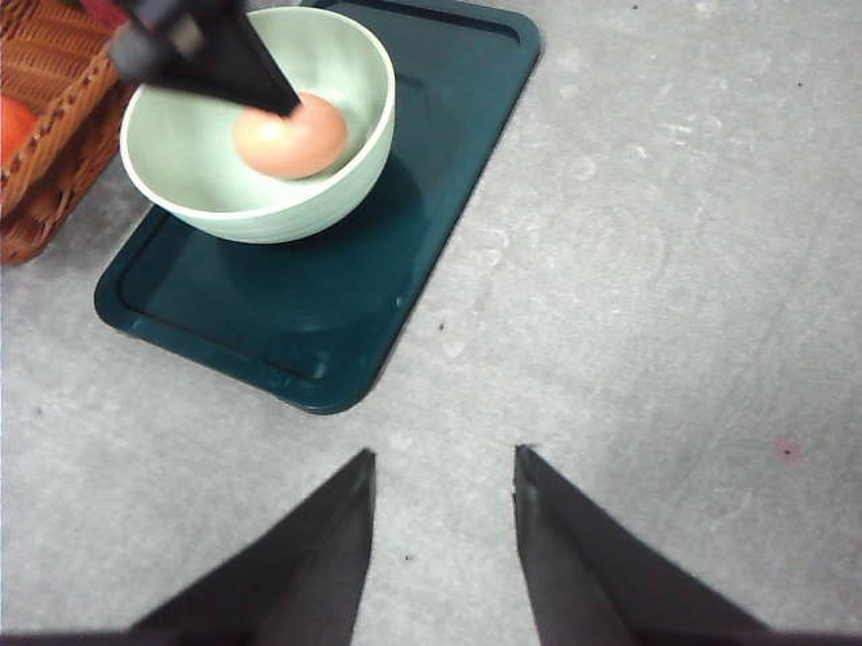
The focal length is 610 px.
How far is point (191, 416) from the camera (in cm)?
29.4
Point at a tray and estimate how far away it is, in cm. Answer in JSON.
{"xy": [301, 319], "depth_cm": 30.5}
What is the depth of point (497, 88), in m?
0.354
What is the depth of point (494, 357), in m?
0.289
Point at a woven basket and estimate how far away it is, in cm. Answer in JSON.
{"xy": [58, 70], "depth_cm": 40.8}
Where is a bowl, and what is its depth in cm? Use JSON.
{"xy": [181, 160], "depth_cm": 31.8}
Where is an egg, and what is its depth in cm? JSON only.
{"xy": [294, 147], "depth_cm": 31.3}
